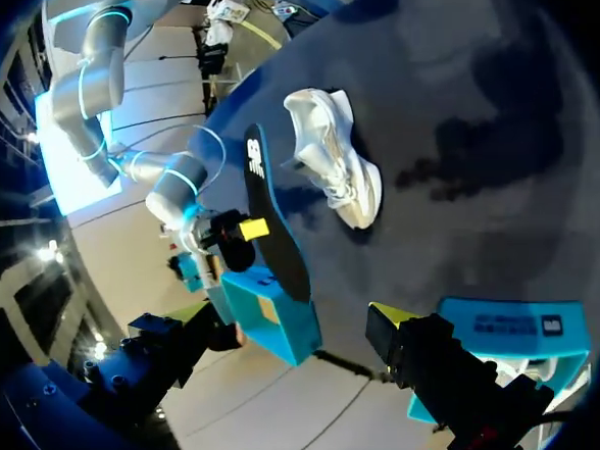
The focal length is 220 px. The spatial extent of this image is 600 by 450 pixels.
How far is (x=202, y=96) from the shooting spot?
201.4 cm

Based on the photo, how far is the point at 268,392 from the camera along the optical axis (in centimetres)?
167.4

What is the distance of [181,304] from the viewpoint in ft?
7.768

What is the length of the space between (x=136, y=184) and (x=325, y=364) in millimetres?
2747

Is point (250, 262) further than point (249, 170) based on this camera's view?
Yes

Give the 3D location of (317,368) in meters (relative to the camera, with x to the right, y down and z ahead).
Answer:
(0.202, 1.509, 1.901)

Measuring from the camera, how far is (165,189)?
15.98 inches

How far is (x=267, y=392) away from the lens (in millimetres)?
1675

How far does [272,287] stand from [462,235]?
51.8cm

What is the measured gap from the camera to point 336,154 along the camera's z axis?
328 mm

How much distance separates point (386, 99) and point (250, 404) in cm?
239.0

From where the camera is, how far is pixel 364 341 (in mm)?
559

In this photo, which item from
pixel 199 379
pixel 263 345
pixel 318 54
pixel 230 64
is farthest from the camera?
pixel 199 379

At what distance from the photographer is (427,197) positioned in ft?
1.106

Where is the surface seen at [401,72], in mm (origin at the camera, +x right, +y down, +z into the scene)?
(181, -265, 278)

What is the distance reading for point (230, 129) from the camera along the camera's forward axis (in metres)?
0.684

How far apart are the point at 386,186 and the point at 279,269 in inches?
9.96

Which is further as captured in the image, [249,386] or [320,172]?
[249,386]

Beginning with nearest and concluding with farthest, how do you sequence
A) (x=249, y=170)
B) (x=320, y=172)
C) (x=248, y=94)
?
(x=249, y=170), (x=320, y=172), (x=248, y=94)

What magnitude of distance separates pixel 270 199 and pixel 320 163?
0.107 meters

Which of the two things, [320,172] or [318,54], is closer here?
[320,172]

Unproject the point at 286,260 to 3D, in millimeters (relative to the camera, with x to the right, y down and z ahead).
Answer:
(-19, 49, 291)

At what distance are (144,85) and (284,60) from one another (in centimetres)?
215.3
